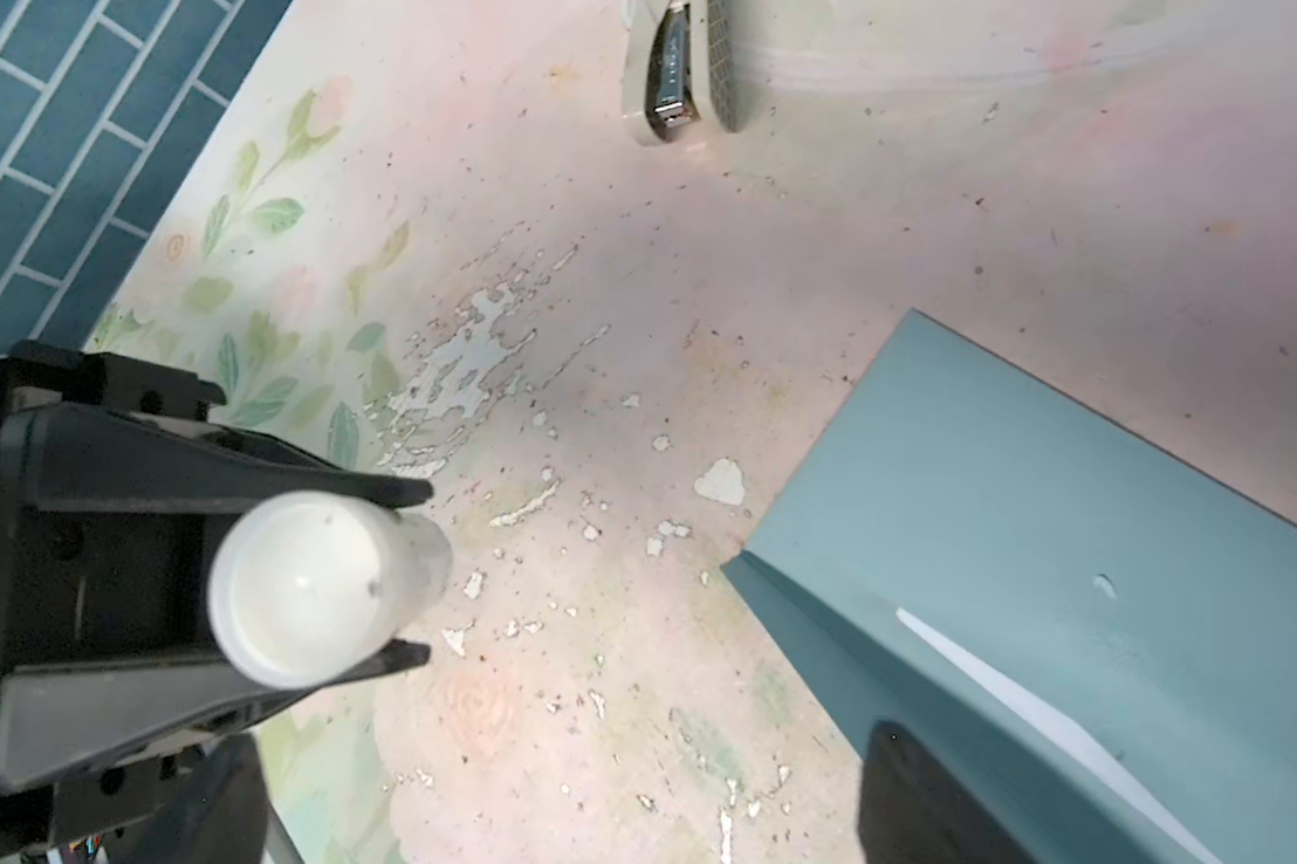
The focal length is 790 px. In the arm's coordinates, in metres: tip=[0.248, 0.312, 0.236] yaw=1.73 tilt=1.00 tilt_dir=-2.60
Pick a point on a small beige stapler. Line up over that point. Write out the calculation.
Small beige stapler: at (684, 50)
Where the gripper would land: (873, 728)
Offset right in the picture ~ -0.033 m
Offset up in the picture ~ 0.270 m
Picture right, in the arm's axes = (cos(yaw), sin(yaw)) = (cos(1.73), sin(1.73)) = (-0.159, 0.987)
Picture up, in the arm's axes = (-sin(yaw), cos(yaw)) = (-0.987, -0.159)
Move = offset right * picture right + offset up * picture up = -0.033 * (-0.159, 0.987) + 0.270 * (-0.987, -0.159) = (-0.261, -0.076) m
New position = tip + move = (0.248, 0.312) + (-0.261, -0.076) = (-0.013, 0.236) m
Distance to move = sqrt((-0.261)**2 + (-0.076)**2) = 0.272 m
Lined up to begin with (within 0.02 m)? 0.272 >= 0.02, so no
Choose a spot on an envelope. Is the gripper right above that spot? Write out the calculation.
Envelope: at (1230, 615)
Where the gripper would land: (873, 728)
Offset right in the picture ~ 0.106 m
Offset up in the picture ~ 0.029 m
Picture right, in the arm's axes = (cos(yaw), sin(yaw)) = (cos(1.73), sin(1.73)) = (-0.159, 0.987)
Picture up, in the arm's axes = (-sin(yaw), cos(yaw)) = (-0.987, -0.159)
Move = offset right * picture right + offset up * picture up = 0.106 * (-0.159, 0.987) + 0.029 * (-0.987, -0.159) = (-0.045, 0.100) m
New position = tip + move = (0.248, 0.312) + (-0.045, 0.100) = (0.203, 0.412) m
Distance to move = sqrt((-0.045)**2 + 0.100**2) = 0.110 m
Lined up (within 0.02 m)? 0.110 >= 0.02, so no
